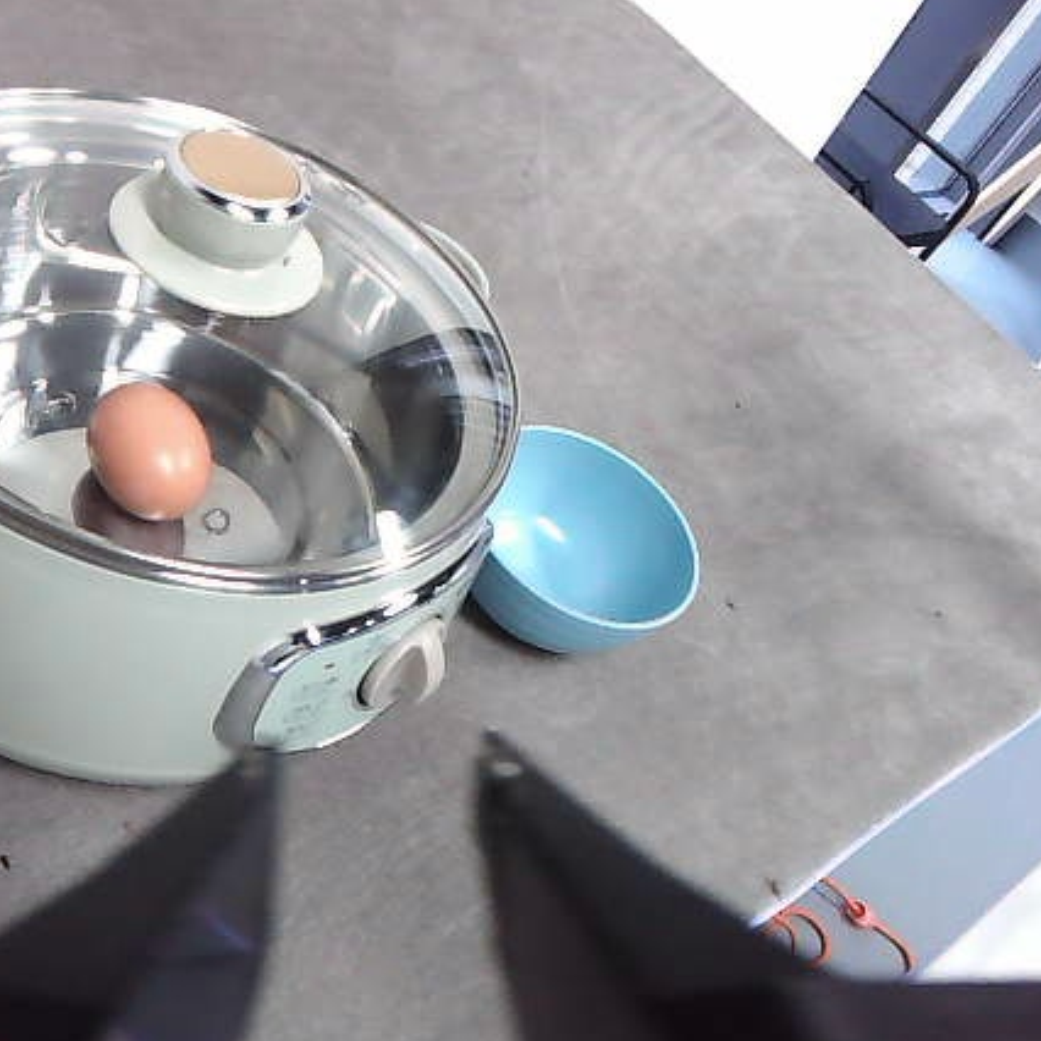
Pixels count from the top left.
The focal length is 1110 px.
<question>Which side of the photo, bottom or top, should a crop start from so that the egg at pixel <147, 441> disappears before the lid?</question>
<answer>bottom</answer>
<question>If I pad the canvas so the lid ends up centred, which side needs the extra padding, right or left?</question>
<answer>left</answer>
